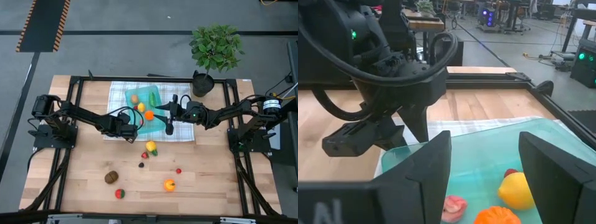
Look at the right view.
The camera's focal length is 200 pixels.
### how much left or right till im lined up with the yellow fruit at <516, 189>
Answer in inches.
Estimate: 2.1 in right.

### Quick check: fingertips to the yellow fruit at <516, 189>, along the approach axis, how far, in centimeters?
It's 9.6 cm.

